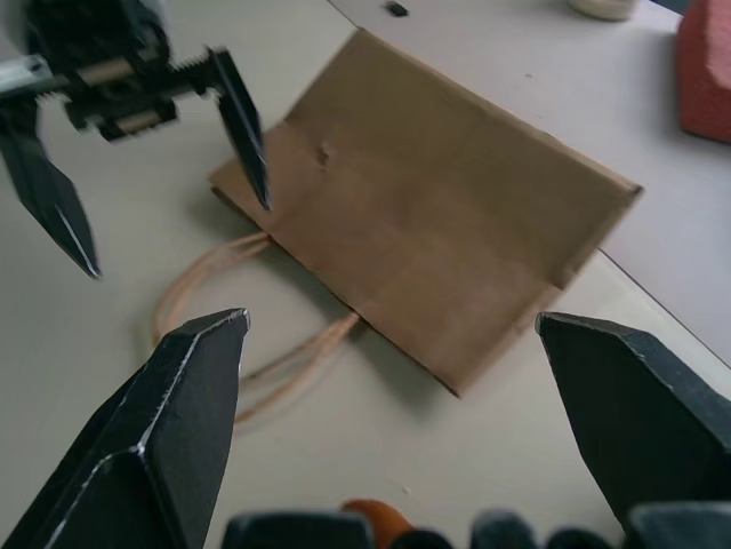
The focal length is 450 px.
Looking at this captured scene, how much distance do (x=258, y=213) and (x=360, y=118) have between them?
0.088m

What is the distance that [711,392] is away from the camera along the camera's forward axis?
2.49 inches

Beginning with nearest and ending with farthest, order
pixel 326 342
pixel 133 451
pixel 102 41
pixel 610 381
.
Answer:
pixel 133 451, pixel 610 381, pixel 102 41, pixel 326 342

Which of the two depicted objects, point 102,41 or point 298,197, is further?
point 298,197

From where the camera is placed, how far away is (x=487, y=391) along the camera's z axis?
218 millimetres

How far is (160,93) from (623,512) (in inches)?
8.60

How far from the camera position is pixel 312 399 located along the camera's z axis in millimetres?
210

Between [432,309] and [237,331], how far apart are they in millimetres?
151

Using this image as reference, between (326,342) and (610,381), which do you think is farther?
(326,342)

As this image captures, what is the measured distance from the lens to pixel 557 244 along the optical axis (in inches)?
9.28

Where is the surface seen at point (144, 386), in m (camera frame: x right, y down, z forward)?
(-0.032, 0.016, 0.066)

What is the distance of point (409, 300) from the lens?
0.238 metres

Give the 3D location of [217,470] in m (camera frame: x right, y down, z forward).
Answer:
(-0.025, 0.034, 0.077)

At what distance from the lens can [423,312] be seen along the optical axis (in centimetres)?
23.3

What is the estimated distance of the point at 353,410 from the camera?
0.209 meters

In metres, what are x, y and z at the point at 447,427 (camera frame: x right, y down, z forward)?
(0.039, 0.070, 0.206)

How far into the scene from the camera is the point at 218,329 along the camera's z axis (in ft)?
0.277

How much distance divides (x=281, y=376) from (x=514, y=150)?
0.173 metres

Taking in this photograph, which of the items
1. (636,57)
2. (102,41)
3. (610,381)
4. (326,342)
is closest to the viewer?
(610,381)

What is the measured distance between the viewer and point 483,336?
22.4 centimetres

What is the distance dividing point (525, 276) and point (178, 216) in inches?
8.03

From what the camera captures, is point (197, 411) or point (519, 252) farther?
point (519, 252)

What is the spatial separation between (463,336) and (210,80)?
0.558 feet
